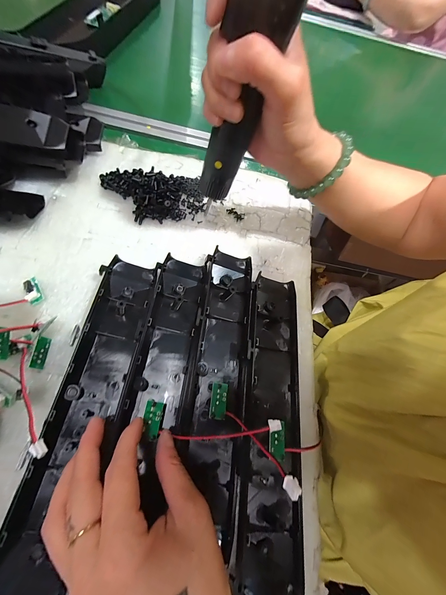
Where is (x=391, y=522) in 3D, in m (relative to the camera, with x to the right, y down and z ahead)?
(0.106, 0.142, 0.153)

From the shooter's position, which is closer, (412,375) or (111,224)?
(412,375)

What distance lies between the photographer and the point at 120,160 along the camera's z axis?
35.1 cm

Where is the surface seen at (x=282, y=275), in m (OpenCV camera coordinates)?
(0.075, -0.028, 0.308)

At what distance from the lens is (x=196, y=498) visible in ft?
0.52

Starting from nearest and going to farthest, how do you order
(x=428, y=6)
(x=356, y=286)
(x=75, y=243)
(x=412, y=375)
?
(x=412, y=375), (x=75, y=243), (x=428, y=6), (x=356, y=286)

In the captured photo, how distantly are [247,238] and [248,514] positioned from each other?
0.943 feet

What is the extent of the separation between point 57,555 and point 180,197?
0.35m

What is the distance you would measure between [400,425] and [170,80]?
719mm

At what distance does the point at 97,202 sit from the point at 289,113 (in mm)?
256

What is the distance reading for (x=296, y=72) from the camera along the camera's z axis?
6.05 inches

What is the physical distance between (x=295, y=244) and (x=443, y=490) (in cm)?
26.9

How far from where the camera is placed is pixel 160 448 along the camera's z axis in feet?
0.59

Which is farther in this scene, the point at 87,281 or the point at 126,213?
the point at 126,213

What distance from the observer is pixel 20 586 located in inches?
6.34

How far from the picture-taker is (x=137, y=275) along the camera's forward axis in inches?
10.80

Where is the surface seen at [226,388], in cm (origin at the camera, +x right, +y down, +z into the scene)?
(0.3, 8.5, 22.6)

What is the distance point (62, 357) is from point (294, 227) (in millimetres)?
319

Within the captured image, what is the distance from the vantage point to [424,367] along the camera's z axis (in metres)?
0.14

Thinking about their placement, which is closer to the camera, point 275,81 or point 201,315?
point 275,81

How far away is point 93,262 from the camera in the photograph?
0.918 feet

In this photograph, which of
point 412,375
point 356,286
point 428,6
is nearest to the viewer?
point 412,375

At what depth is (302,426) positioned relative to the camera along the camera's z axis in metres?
0.24
